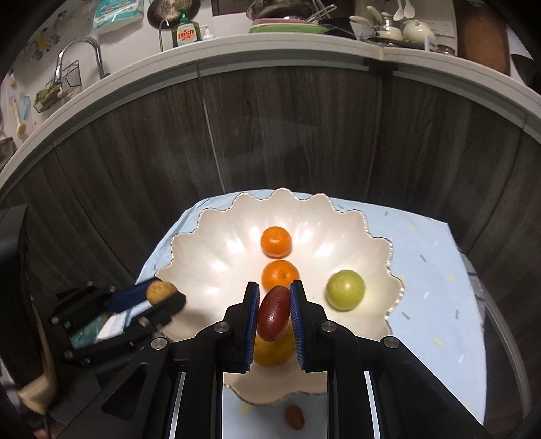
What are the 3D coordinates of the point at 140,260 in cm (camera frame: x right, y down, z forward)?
(-41.6, 8.8, 55.2)

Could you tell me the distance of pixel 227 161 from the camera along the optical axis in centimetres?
44.4

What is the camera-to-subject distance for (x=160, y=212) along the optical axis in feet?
1.55

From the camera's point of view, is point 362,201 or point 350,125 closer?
point 350,125

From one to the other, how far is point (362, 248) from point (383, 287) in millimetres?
65

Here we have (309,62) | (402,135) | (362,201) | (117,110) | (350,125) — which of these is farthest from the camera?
(362,201)

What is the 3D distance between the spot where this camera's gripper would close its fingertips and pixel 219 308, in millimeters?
154

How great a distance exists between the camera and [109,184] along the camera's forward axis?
37.3 centimetres

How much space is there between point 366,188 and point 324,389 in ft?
2.04

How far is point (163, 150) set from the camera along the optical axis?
1.240ft

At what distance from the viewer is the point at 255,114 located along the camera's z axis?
38.9cm

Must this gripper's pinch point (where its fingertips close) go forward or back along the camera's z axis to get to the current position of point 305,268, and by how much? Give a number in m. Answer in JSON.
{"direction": "forward", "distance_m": 0.160}

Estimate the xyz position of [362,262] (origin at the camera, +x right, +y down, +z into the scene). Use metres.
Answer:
(0.116, 0.039, 0.253)

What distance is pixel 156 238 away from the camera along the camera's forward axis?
0.52 metres

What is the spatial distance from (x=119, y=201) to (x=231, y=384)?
48.7 cm

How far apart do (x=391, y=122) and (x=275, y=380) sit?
0.59m

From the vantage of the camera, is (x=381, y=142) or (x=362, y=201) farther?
(x=362, y=201)

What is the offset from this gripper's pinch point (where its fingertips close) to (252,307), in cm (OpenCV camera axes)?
(-1.2, 0.0, -3.2)

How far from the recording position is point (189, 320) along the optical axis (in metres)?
0.22

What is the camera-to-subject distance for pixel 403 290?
0.592 ft

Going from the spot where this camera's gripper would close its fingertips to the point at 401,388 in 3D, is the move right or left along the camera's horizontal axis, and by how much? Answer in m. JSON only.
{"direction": "right", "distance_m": 0.040}

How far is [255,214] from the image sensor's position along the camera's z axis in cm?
32.1

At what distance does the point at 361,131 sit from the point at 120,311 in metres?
0.60

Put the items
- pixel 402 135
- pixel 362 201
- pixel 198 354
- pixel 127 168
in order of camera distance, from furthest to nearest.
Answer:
pixel 362 201 → pixel 402 135 → pixel 127 168 → pixel 198 354

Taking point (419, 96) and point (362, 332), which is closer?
point (362, 332)

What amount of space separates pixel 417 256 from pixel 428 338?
0.14 meters

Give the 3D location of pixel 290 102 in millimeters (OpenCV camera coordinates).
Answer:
(36, -283, 389)
